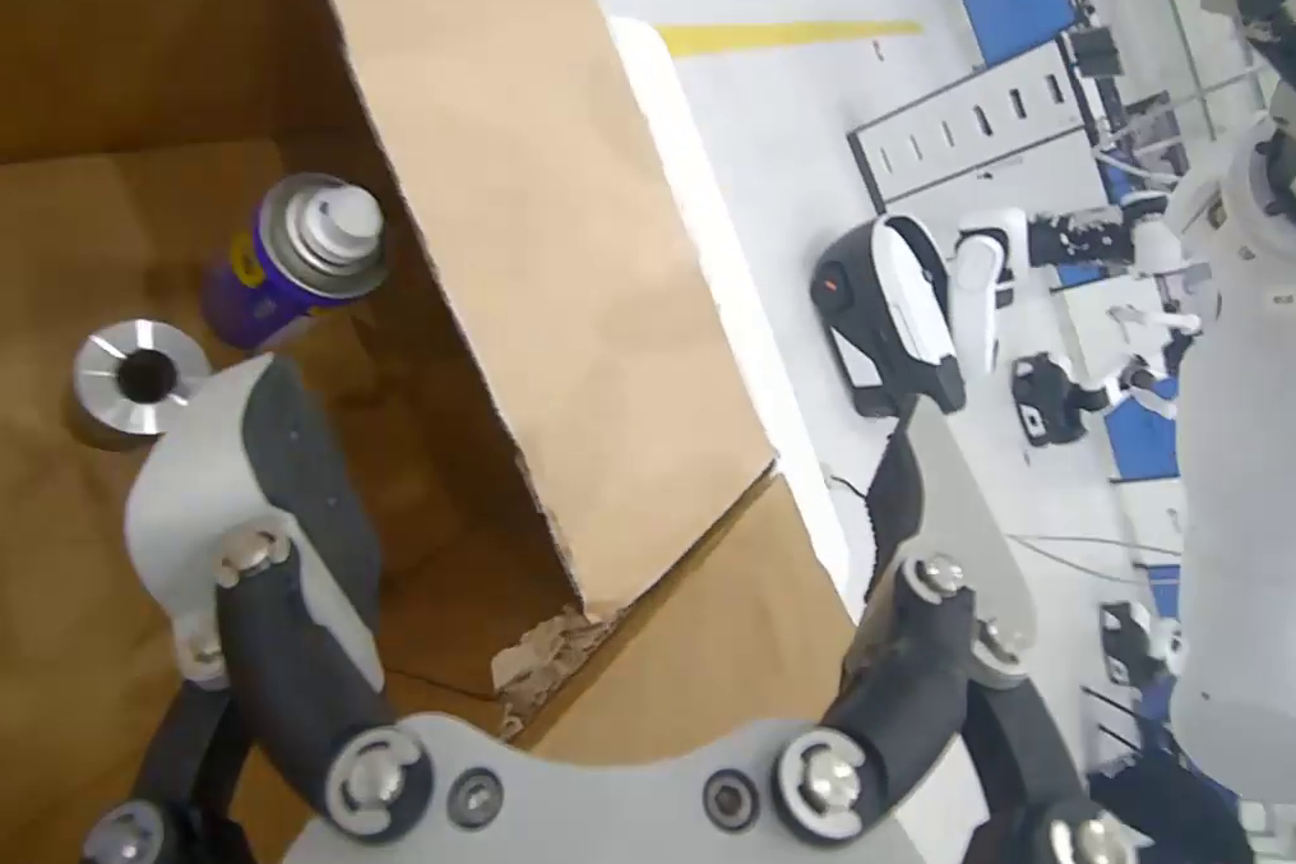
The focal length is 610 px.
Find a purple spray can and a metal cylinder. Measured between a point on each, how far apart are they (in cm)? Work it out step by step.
Purple spray can: at (285, 268), depth ≈ 19.5 cm
Metal cylinder: at (125, 386), depth ≈ 19.4 cm
Difference in the image plane ≈ 6.6 cm
Depth difference = 19.5 - 19.4 = 0.1 cm
Total distance = sqrt(difference in the image plane^2 + depth difference^2) = sqrt(6.6^2 + 0.1^2) = 6.6 cm
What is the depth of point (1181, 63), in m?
4.971
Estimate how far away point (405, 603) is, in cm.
26.2
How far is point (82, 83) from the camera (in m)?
0.192
